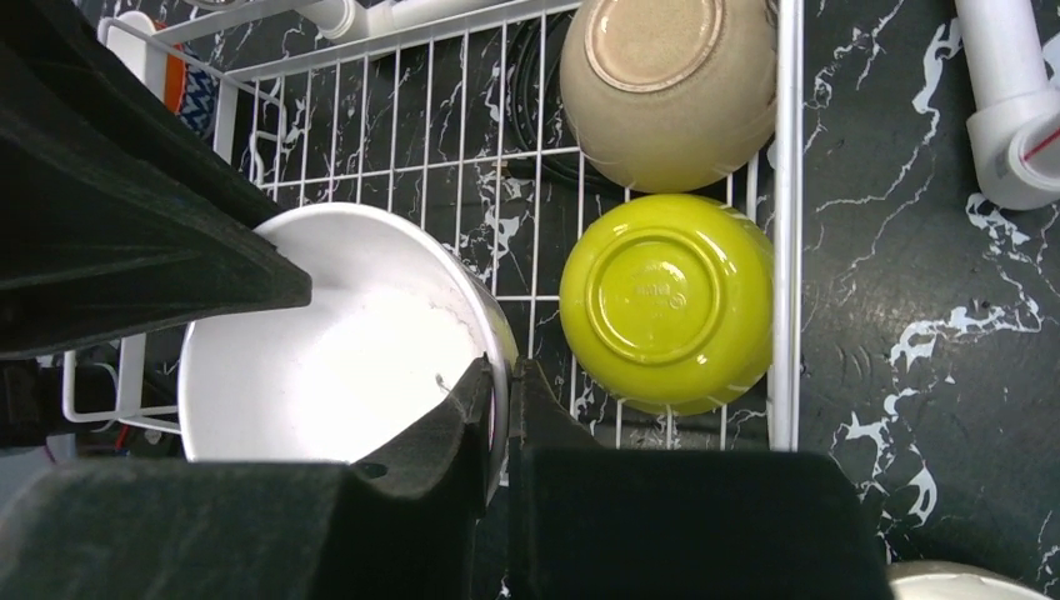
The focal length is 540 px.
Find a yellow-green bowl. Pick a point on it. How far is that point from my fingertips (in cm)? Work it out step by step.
Where the fingertips would meet: at (502, 369), depth ~ 14.9 cm
Yellow-green bowl: at (668, 271), depth ~ 23.4 cm
Forward = object depth - fingertip depth = 23.4 - 14.9 = 8.5 cm
Right of the fingertips ~ 6.7 cm
Down from the fingertips ~ -3.2 cm
Distance = sqrt(forward**2 + right**2 + down**2) = sqrt(8.5**2 + 6.7**2 + (-3.2)**2) = 11.3 cm
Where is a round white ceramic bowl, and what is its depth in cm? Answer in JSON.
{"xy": [310, 380], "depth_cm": 18.3}
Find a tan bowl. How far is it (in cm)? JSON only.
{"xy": [668, 68], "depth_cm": 22.4}
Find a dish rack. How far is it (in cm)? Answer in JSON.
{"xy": [340, 59], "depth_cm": 40.5}
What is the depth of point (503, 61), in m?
0.37
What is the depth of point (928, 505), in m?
0.27
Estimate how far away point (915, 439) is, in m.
0.27
